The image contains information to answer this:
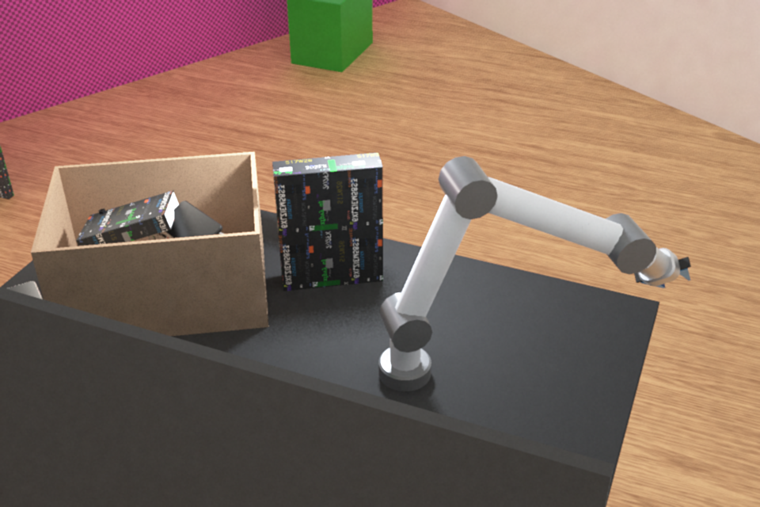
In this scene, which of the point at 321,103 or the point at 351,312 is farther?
the point at 321,103

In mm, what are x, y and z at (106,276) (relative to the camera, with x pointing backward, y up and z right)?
(-1683, -42, -496)

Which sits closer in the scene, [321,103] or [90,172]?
[90,172]

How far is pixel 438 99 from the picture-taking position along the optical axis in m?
4.594

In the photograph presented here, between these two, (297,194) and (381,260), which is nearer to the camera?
(297,194)

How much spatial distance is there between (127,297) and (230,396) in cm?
60.0

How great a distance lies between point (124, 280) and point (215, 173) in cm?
33.9

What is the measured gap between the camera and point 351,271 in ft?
6.207

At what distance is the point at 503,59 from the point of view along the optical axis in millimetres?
4979

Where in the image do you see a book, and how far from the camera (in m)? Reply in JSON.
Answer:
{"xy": [130, 221], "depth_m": 1.764}

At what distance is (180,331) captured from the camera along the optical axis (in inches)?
70.09

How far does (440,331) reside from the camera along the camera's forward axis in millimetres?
1791

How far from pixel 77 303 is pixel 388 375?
58.7 centimetres

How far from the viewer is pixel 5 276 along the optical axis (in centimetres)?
343.4

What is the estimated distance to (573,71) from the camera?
15.900 feet

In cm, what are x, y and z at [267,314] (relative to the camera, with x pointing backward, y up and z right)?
(-178.5, -11.6, -21.7)

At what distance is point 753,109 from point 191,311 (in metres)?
3.254

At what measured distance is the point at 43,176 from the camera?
4.016m
